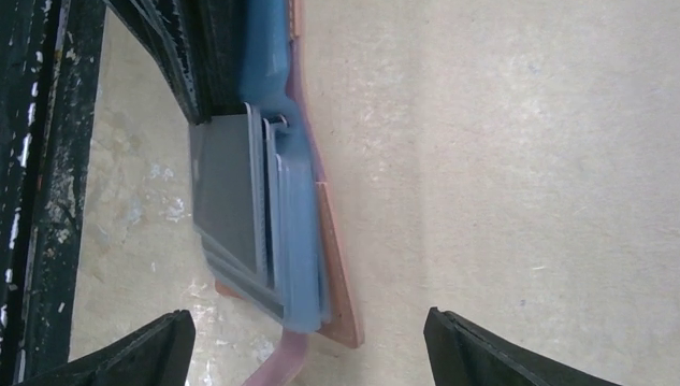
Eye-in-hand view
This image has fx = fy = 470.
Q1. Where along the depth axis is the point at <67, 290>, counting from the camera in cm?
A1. around 23.5 cm

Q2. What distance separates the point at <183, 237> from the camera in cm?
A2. around 23.6 cm

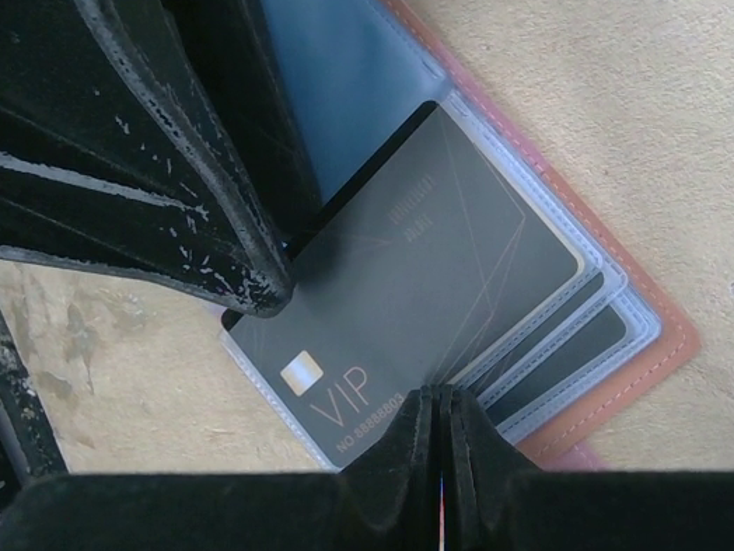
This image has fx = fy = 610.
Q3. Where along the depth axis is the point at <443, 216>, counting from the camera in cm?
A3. around 15.1 cm

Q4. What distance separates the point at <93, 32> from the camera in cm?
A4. around 9.4 cm

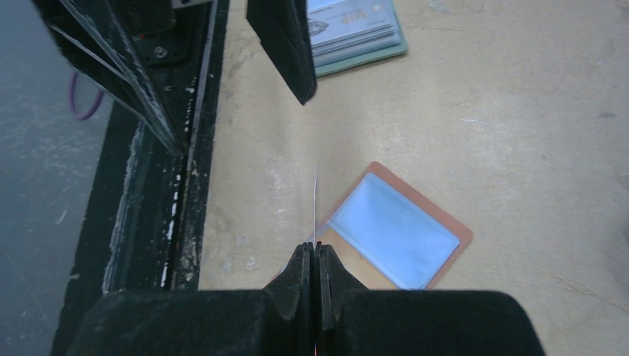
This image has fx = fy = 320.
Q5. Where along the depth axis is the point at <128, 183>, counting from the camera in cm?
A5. around 35.3 cm

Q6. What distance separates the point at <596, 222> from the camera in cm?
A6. around 24.5 cm

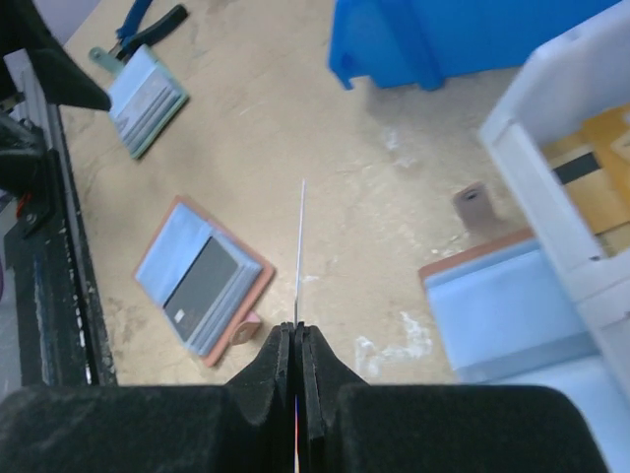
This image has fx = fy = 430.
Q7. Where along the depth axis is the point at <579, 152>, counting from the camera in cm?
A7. around 26.7 cm

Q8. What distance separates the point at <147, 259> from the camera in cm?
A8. around 44.3 cm

